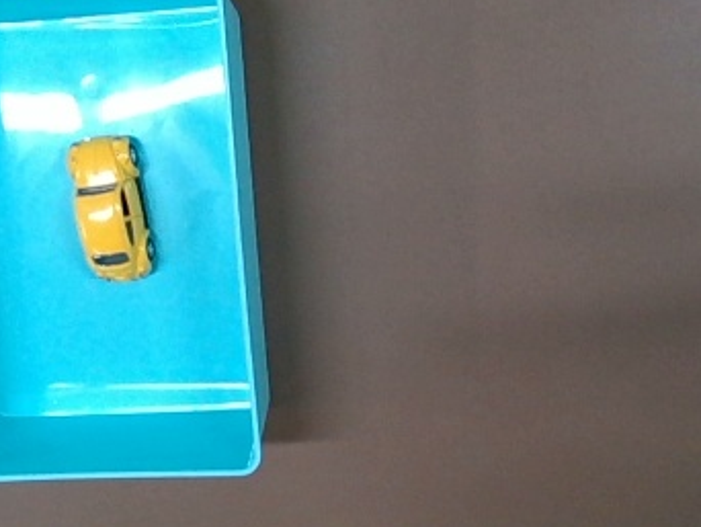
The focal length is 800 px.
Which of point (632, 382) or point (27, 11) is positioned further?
point (632, 382)

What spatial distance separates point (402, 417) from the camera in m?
0.61

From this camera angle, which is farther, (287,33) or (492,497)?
(492,497)

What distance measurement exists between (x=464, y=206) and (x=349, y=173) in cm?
8.6

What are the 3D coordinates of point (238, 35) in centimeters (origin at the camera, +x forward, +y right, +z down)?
(54.3, -7.5, -15.3)

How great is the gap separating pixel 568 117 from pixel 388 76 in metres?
0.13

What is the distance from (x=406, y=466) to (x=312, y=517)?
0.287ft

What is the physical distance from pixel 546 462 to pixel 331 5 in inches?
14.78

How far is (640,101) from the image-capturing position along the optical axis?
56.1 centimetres

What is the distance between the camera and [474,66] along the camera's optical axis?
56.3cm

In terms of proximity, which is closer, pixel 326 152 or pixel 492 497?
pixel 326 152

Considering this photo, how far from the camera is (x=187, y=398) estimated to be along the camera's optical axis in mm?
617

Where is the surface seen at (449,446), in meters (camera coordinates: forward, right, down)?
(0.610, 0.077, 0.142)

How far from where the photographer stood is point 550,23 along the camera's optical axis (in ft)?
1.82

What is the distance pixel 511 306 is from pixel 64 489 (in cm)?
38.4

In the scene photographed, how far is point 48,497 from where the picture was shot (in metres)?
0.64

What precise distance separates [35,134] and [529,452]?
17.41 inches

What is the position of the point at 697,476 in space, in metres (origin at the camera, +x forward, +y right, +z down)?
(0.604, 0.269, 0.165)

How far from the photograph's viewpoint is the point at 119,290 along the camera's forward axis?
60.6 centimetres

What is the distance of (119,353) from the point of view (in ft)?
2.02

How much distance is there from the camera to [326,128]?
1.889 ft
